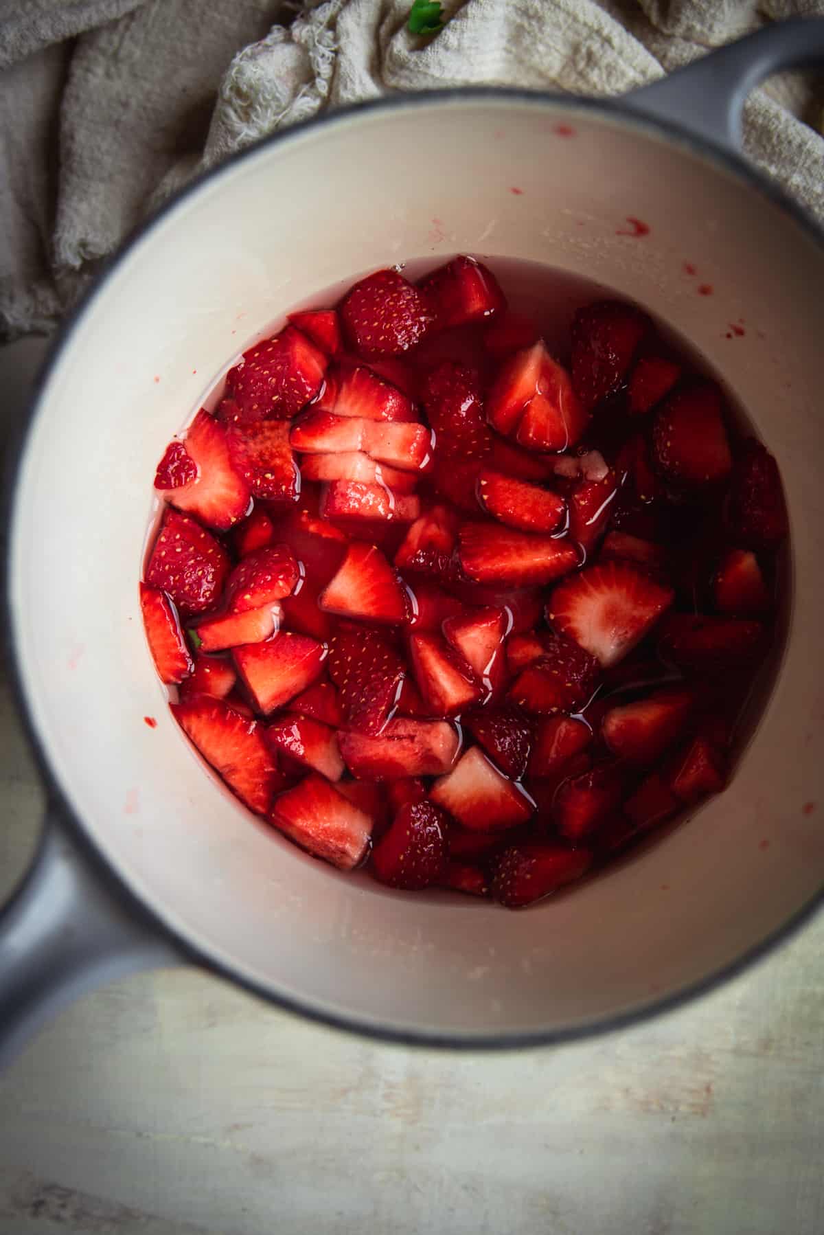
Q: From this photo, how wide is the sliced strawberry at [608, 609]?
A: Approx. 25 millimetres
